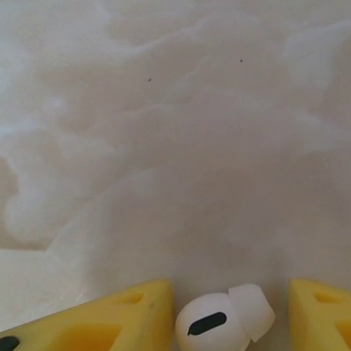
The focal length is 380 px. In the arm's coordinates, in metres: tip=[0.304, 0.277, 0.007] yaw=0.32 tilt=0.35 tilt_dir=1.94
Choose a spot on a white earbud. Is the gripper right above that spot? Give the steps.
White earbud: at (209, 328)
Going straight down, the gripper lands at: (230, 297)
Error right in the image ≈ -0.004 m
Error up in the image ≈ -0.004 m
Image right, in the arm's axes = (cos(yaw), sin(yaw)) = (cos(0.32), sin(0.32)) = (0.949, 0.315)
Image up, in the arm's axes = (-sin(yaw), cos(yaw)) = (-0.315, 0.949)
Move = error right · image right + error up · image up = -0.004 · (0.949, 0.315) + (-0.004) · (-0.315, 0.949) = (-0.003, -0.005) m
Goal = tip + move = (0.304, 0.277) + (-0.003, -0.005) = (0.301, 0.272) m
Distance to move = √((-0.003)² + (-0.005)²) = 0.006 m
Lined up (within 0.02 m)? 0.006 < 0.02, so yes
